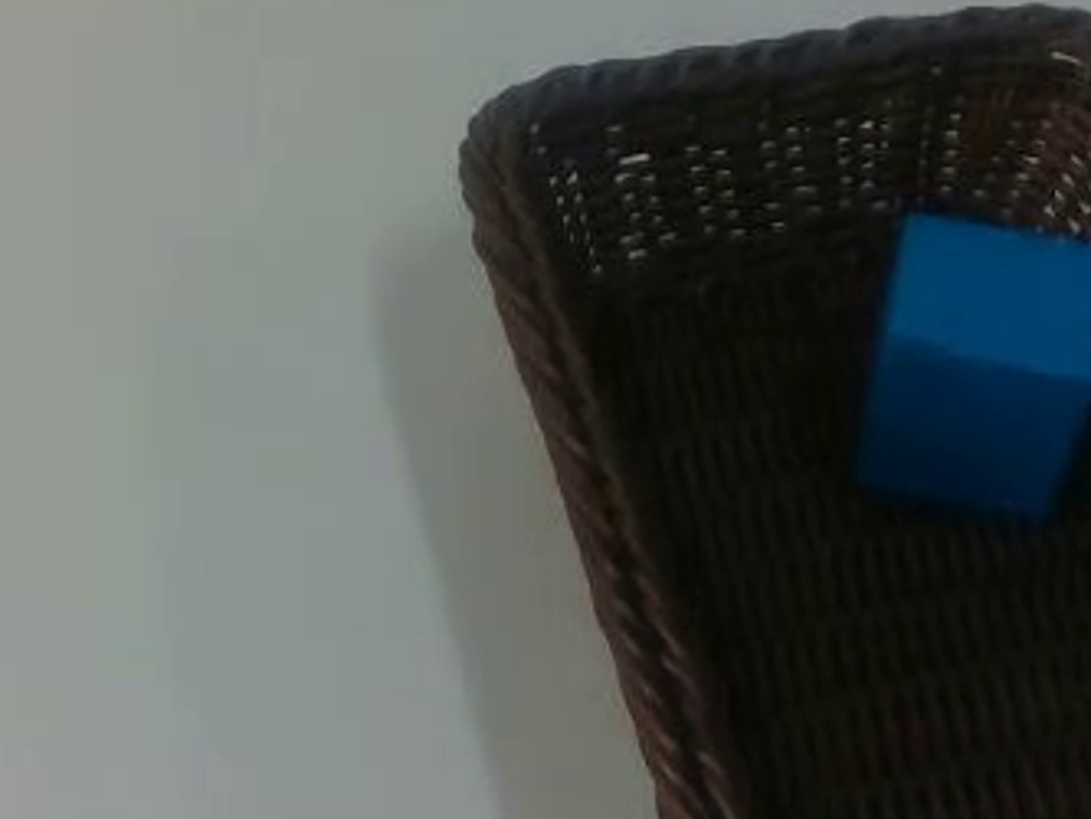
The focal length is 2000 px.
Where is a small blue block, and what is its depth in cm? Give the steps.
Position in the image: (987, 352)
Edges: (961, 506), (1012, 229)
Apparent size = √((1012 − 961)² + (506 − 229)²) = 282 px
Physical size ≈ 6.9 cm
Depth = focal length × physical size / apparent size = 2000 × 6.9 / 282 = 48.9 cm
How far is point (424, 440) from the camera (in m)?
0.553
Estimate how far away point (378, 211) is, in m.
0.619
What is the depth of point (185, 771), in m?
0.482
